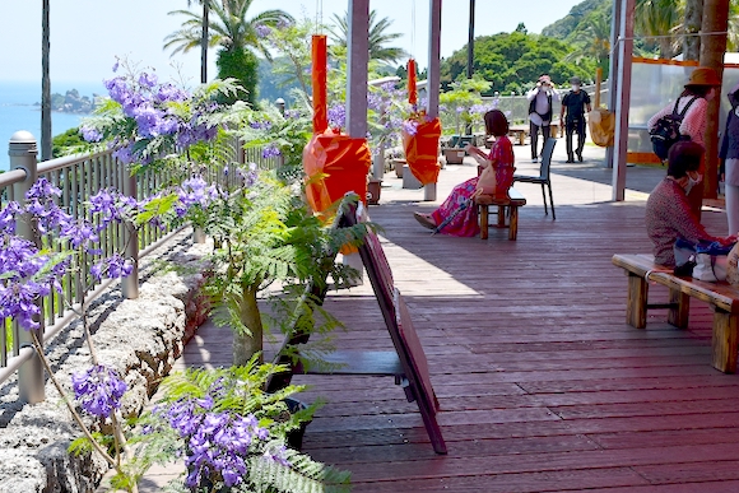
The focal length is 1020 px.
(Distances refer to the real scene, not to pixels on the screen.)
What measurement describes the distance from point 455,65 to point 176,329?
7064cm

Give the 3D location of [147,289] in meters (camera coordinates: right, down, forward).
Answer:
(-1.13, 0.22, 5.20)

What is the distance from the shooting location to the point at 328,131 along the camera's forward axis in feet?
22.7

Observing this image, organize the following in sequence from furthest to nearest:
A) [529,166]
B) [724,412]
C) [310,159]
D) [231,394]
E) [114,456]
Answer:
1. [529,166]
2. [310,159]
3. [724,412]
4. [114,456]
5. [231,394]

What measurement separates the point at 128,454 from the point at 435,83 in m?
9.20

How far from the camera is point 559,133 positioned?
27640mm

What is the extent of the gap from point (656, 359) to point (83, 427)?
3.33 m

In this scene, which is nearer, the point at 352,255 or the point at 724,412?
the point at 724,412

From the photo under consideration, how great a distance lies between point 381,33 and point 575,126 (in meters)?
27.3

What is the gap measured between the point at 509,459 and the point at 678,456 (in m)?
0.65

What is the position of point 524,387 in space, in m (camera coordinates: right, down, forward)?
(0.71, 0.65, 4.66)

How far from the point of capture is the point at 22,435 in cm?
306

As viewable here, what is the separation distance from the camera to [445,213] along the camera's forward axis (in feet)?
30.9

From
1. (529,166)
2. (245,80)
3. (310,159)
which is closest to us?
(310,159)

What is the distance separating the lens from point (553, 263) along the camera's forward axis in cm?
795

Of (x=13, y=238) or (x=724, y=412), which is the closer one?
(x=13, y=238)

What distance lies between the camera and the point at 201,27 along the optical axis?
48110 millimetres

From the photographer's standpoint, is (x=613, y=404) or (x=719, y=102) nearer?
(x=613, y=404)

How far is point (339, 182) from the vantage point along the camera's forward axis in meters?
6.74

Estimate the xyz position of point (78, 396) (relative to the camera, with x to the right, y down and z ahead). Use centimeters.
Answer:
(-72, 37, 253)

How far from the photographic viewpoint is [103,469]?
346 centimetres

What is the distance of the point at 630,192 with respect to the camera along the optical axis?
13.2m

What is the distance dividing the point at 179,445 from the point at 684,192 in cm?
387
